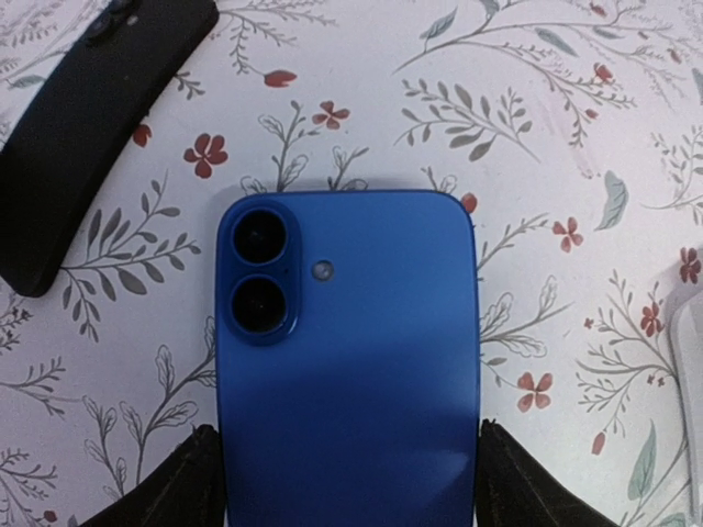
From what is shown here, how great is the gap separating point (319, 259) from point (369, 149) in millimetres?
46

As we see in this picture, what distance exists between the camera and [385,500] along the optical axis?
86 mm

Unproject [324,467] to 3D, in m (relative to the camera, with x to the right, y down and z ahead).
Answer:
(-0.006, 0.055, 0.088)

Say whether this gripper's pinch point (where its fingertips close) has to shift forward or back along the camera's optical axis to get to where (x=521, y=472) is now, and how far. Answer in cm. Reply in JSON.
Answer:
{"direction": "back", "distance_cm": 2.8}

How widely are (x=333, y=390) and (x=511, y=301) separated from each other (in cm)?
6.2

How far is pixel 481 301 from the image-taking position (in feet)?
0.363

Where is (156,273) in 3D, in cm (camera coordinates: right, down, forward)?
(-6.3, 0.5, 11.3)

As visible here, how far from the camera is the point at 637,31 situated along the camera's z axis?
0.455 ft

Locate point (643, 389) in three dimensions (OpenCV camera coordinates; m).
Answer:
(0.109, 0.049, 0.103)

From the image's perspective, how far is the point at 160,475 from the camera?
0.211 ft

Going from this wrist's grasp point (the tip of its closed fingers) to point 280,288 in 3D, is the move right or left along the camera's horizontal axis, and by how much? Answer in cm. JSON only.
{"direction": "left", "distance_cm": 1.7}

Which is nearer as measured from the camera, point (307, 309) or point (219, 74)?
point (307, 309)

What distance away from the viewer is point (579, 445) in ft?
0.329

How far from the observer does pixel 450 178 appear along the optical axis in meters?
0.119

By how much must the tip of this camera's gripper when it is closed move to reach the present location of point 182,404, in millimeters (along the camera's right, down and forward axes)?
(-53, -5, 11)

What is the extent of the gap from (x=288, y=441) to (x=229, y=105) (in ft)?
0.372

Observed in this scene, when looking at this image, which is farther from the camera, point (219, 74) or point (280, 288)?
point (219, 74)

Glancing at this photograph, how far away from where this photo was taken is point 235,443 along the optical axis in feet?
0.292

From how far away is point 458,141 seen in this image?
12.2 cm

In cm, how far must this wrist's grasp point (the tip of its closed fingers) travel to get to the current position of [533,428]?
6.0

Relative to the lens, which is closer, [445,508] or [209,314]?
[445,508]

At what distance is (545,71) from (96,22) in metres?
0.208

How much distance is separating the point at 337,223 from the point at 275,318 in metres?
0.030

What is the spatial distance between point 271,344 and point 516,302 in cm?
7.6

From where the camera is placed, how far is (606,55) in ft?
0.436
